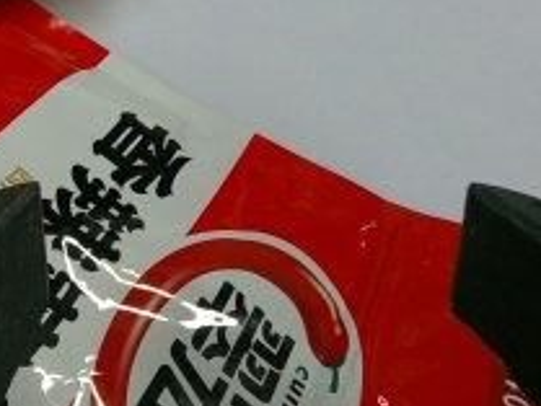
From where this photo was taken, how far away is the point at <265, 42>? A rough figure will do. Tell me briefly. 22 centimetres or so.
From where this photo was taken, how far away is the point at <166, 24>? A rough figure will do. Tell me briefly. 21 centimetres or so.
From where this photo was taken, how far away is the point at <22, 252>? A rough figure will do. Tell me briefly. 8 centimetres or so.
From where this photo was taken, how far away is the point at <350, 140>? A rough figure will do. Tell me briefly. 21 centimetres or so.
From where this photo was taken, how far away is the point at <78, 104>? A rough figure will do. Tell me briefly. 16 centimetres or so.
From where this photo was taken, how far away is the point at <257, 352>? A rough figure will do. Tell me briefly. 15 centimetres or so.
Checking: how far is the point at <376, 290> from my camera right now? A rough figure will do. Tell me briefly. Close to 17 centimetres.
Roughly how far is the point at <265, 42> from the point at <166, 24> in the actual scene? A rough figure will do. Tell me briefly. Approximately 4 centimetres.
